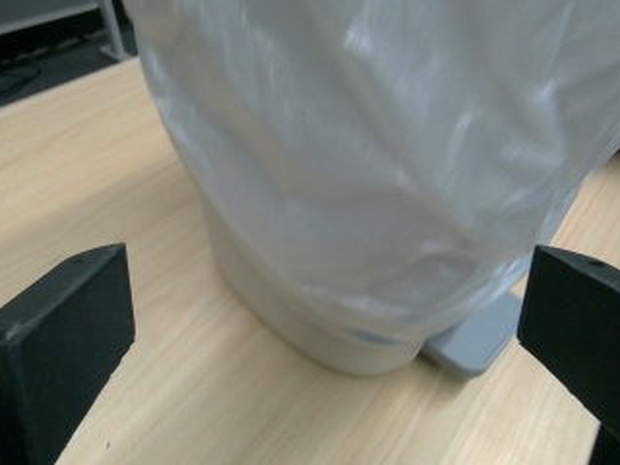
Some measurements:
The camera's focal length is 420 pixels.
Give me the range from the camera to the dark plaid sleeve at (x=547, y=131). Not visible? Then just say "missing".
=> missing
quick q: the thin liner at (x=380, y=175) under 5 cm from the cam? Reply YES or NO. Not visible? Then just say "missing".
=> NO.
